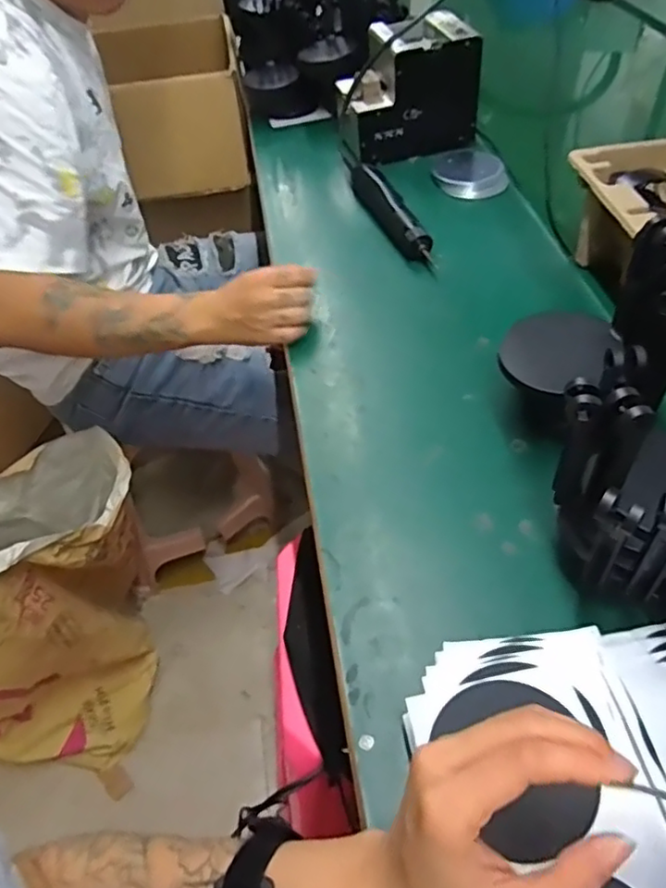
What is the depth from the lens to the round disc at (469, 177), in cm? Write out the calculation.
Edge pixels: (431, 174), (508, 174)
Actual size across the line of sight ≈ 10.8 cm
Size in pixels = 508 − 431 = 77 px
Focal length ≈ 610 px
Depth = focal length × actual size ÷ size in pixels = 610 × 10.8 ÷ 77 = 85.6 cm
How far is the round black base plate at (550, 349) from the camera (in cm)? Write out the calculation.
Edge pixels: (500, 343), (617, 342)
Actual size across the line of sight ≈ 10.0 cm
Size in pixels = √((617 − 500)² + (343 − 342)²) = 117 px
Depth = focal length × actual size ÷ size in pixels = 610 × 10.0 ÷ 117 = 52.1 cm
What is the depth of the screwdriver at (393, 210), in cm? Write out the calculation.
Edge pixels: (343, 152), (433, 267)
Actual size across the line of sight ≈ 18.9 cm
Size in pixels = √((433 − 343)² + (267 − 152)²) = 146 px
Depth = focal length × actual size ÷ size in pixels = 610 × 18.9 ÷ 146 = 79.0 cm
